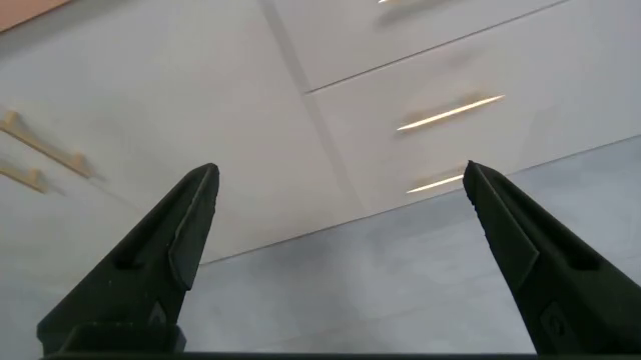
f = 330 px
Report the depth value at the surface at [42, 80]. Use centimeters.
roughly 36.8 cm
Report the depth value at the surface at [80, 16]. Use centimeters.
roughly 31.7 cm
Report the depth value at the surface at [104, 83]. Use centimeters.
roughly 38.4 cm
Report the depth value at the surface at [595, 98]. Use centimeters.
roughly 54.3 cm
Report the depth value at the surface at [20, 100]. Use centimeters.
roughly 38.4 cm
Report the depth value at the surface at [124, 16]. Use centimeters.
roughly 32.8 cm
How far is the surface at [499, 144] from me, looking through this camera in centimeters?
roughly 60.3 cm
